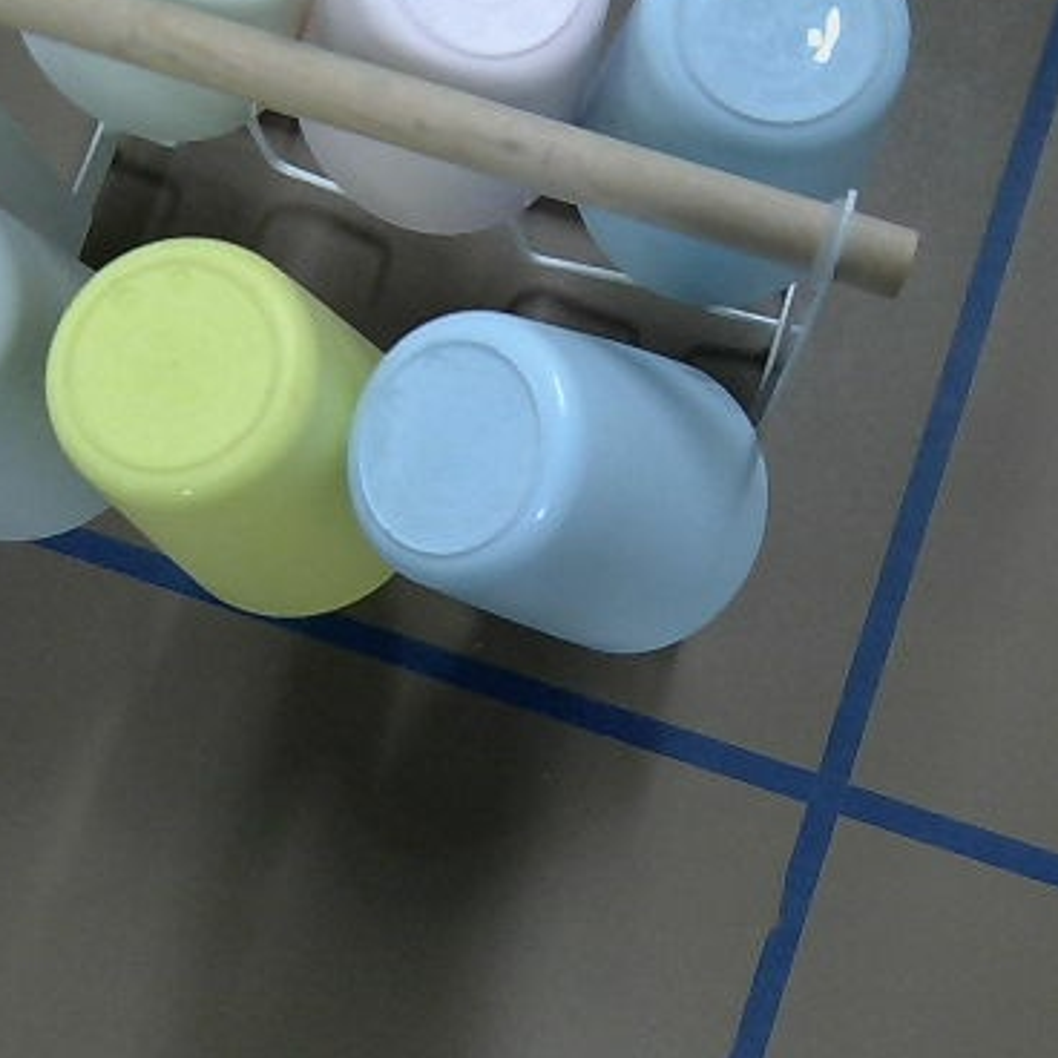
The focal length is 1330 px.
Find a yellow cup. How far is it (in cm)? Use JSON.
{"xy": [202, 378], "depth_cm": 26.2}
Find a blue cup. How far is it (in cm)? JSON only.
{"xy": [559, 478], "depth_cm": 25.7}
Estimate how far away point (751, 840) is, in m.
0.410
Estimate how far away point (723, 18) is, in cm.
27.7
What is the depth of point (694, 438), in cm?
29.2
